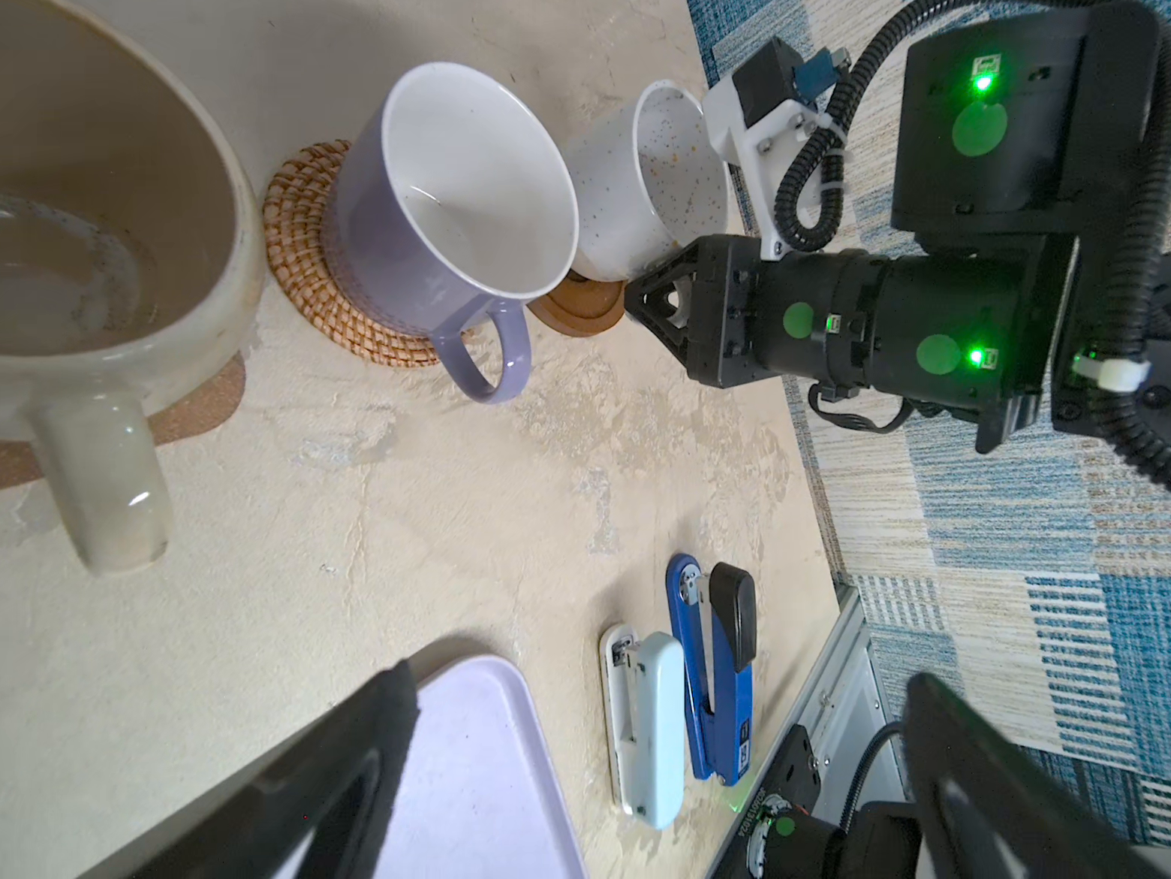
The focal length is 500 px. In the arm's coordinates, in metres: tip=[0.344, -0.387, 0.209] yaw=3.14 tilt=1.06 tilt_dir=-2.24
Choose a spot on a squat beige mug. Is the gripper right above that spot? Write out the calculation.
Squat beige mug: pixel (81, 250)
Spot straight below the gripper: (318, 633)
Error right in the picture ≈ -0.096 m
Error up in the picture ≈ 0.124 m
Picture right, in the arm's axes = (cos(yaw), sin(yaw)) = (cos(3.14), sin(3.14)) = (-1.000, 0.002)
Picture up, in the arm's axes = (-sin(yaw), cos(yaw)) = (-0.002, -1.000)
Move = error right × picture right + error up × picture up = -0.096 × (-1.000, 0.002) + 0.124 × (-0.002, -1.000) = (0.096, -0.124) m
Goal = tip + move = (0.344, -0.387) + (0.096, -0.124) = (0.440, -0.511) m
Length of the move = √(0.096² + (-0.124)²) = 0.157 m
Lined up (within 0.02 m)? 0.157 ≥ 0.02, so no
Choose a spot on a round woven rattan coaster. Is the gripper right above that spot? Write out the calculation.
Round woven rattan coaster: pixel (307, 289)
Spot straight below the gripper: (318, 633)
Error right in the picture ≈ -0.029 m
Error up in the picture ≈ 0.138 m
Picture right, in the arm's axes = (cos(yaw), sin(yaw)) = (cos(3.14), sin(3.14)) = (-1.000, 0.002)
Picture up, in the arm's axes = (-sin(yaw), cos(yaw)) = (-0.002, -1.000)
Move = error right × picture right + error up × picture up = -0.029 × (-1.000, 0.002) + 0.138 × (-0.002, -1.000) = (0.029, -0.138) m
Goal = tip + move = (0.344, -0.387) + (0.029, -0.138) = (0.373, -0.525) m
Length of the move = √(0.029² + (-0.138)²) = 0.141 m
Lined up (within 0.02 m)? 0.141 ≥ 0.02, so no
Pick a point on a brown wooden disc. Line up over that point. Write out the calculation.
Brown wooden disc: pixel (582, 311)
Spot straight below the gripper: (318, 633)
Error right in the picture ≈ 0.123 m
Error up in the picture ≈ 0.183 m
Picture right, in the arm's axes = (cos(yaw), sin(yaw)) = (cos(3.14), sin(3.14)) = (-1.000, 0.002)
Picture up, in the arm's axes = (-sin(yaw), cos(yaw)) = (-0.002, -1.000)
Move = error right × picture right + error up × picture up = 0.123 × (-1.000, 0.002) + 0.183 × (-0.002, -1.000) = (-0.123, -0.183) m
Goal = tip + move = (0.344, -0.387) + (-0.123, -0.183) = (0.221, -0.570) m
Length of the move = √((-0.123)² + (-0.183)²) = 0.220 m
Lined up before moving (within 0.02 m)? 0.220 ≥ 0.02, so no
